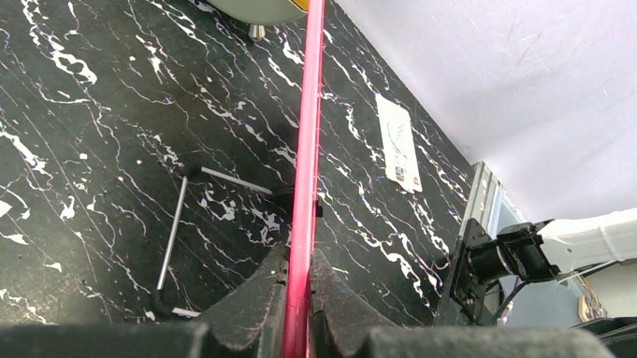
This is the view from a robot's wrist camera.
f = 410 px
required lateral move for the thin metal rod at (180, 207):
left
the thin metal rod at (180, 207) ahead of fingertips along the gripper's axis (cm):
17.0
